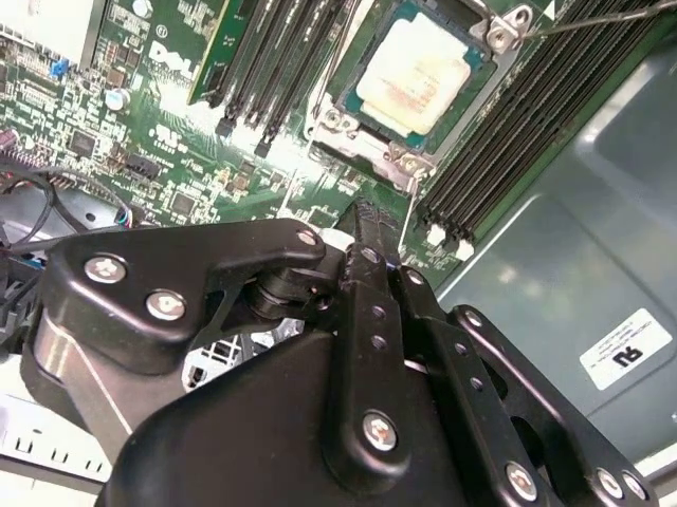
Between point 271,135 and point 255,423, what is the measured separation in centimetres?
17.7

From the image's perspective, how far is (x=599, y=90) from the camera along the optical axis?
20.4 centimetres

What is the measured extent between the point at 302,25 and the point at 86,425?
0.18 meters

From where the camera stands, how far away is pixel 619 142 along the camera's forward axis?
0.20 m

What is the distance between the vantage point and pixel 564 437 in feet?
0.29

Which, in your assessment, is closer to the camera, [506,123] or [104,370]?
[104,370]

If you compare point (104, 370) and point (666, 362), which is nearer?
point (104, 370)

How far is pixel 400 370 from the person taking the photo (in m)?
0.08

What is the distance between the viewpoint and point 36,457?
236 mm

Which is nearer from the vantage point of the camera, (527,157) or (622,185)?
(622,185)

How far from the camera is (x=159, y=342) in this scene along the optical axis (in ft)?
0.21

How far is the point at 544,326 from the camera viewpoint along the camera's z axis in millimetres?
184

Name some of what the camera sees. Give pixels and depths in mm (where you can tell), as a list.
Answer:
- silver cpu cover (341,118): 206 mm
- thin wire lever (593,22)

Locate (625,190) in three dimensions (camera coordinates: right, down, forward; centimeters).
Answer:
(12.4, -2.6, 17.9)

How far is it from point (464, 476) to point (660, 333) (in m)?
0.11

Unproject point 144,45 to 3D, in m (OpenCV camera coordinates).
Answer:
(-0.090, -0.096, 0.194)

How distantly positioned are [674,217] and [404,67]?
0.408ft

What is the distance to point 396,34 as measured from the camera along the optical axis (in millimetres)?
184
